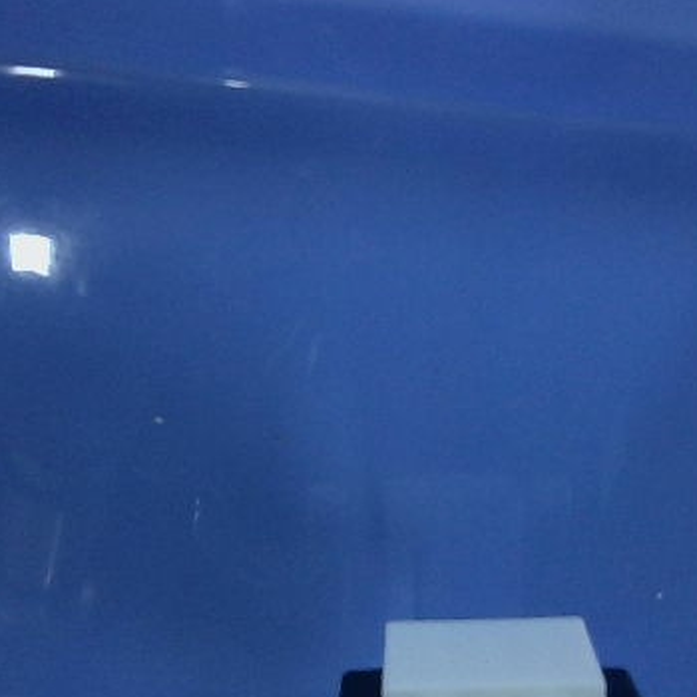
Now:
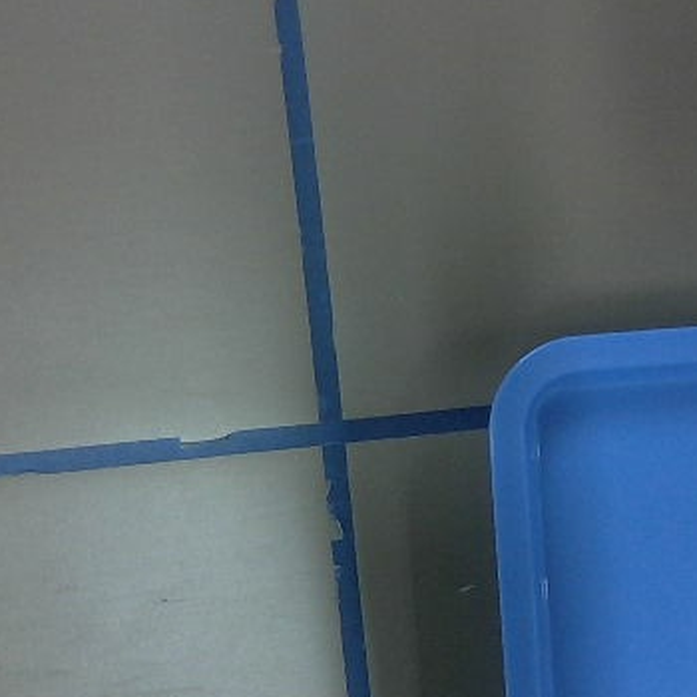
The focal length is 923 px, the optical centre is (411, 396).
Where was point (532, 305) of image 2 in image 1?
out of view
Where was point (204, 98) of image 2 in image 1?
out of view
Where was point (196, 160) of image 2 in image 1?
out of view
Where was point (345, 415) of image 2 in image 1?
out of view
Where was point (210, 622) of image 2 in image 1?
out of view
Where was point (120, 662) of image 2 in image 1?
out of view
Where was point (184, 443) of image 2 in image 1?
out of view
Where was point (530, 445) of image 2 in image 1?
out of view
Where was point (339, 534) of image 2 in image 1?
out of view
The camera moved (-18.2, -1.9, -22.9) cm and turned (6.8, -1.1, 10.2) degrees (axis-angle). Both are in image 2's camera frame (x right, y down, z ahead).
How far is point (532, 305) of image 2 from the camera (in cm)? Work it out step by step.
Match in image 1: out of view, so can't triangulate
Depth by eye ≈ 38.9 cm
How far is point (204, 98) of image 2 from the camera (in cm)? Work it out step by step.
Match in image 1: out of view, so can't triangulate
Depth by eye ≈ 37.4 cm
